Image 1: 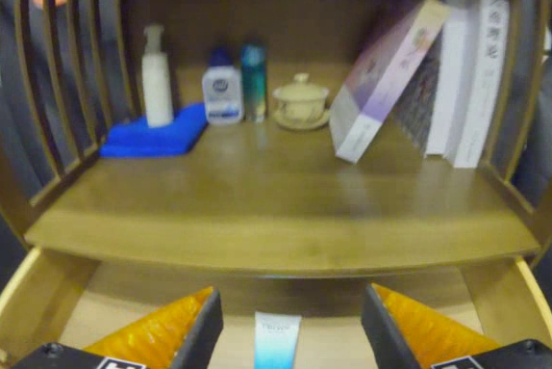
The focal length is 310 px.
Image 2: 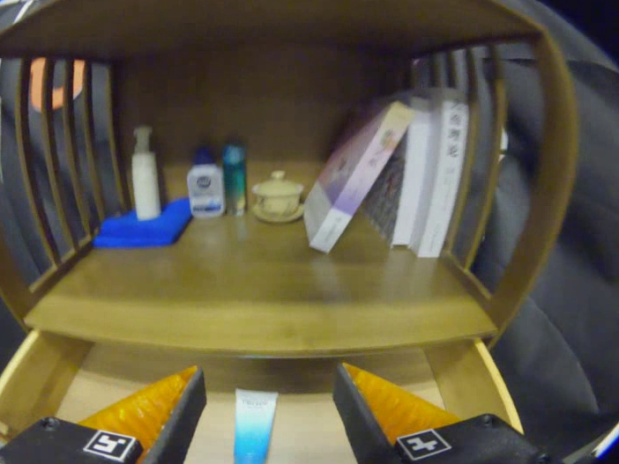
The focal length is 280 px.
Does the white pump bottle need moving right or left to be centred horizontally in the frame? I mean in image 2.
Right
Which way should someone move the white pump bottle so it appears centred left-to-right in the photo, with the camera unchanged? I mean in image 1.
Right
